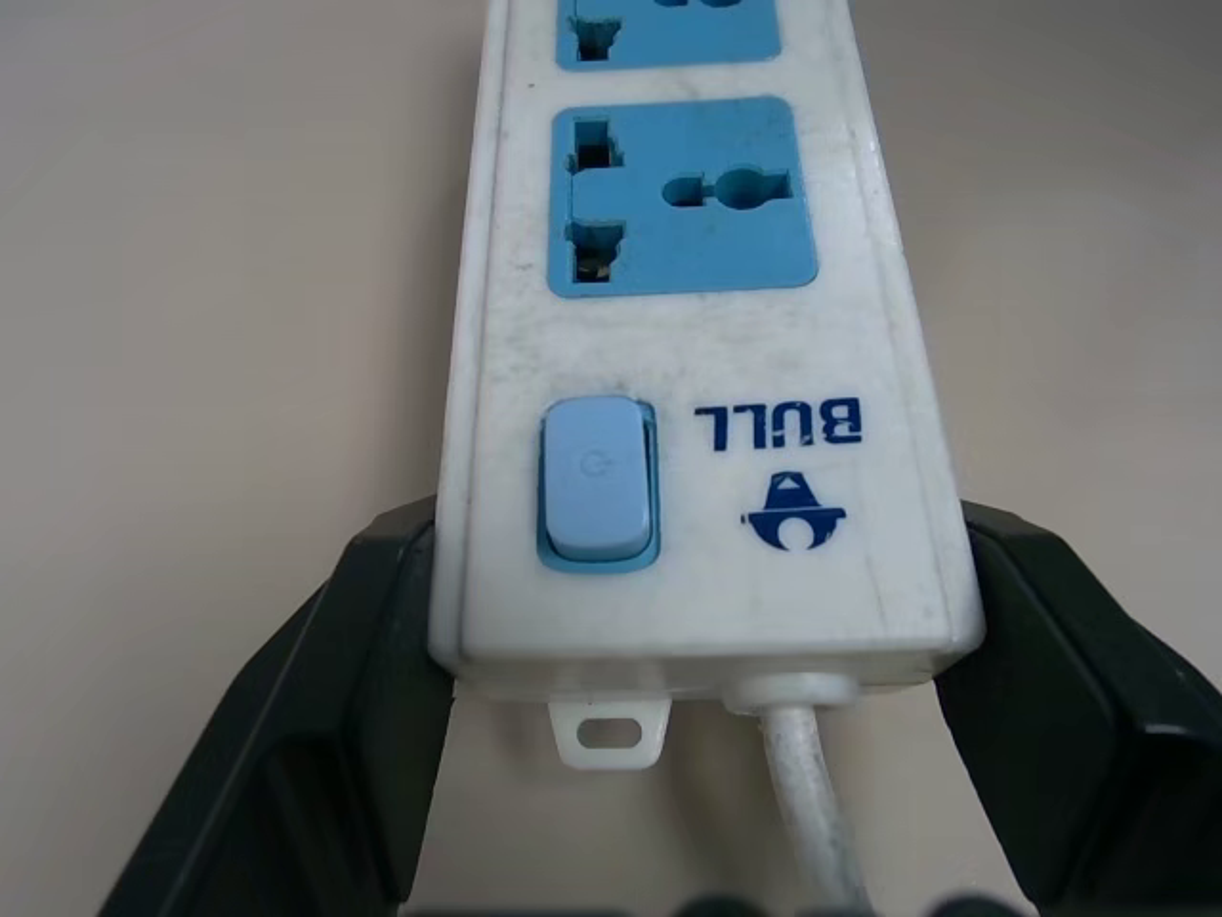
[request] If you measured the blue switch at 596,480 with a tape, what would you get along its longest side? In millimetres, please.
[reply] Around 18 millimetres.
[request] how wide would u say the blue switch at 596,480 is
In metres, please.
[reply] Around 0.012 metres.
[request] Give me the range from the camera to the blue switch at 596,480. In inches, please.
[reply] Around 3.1 inches.
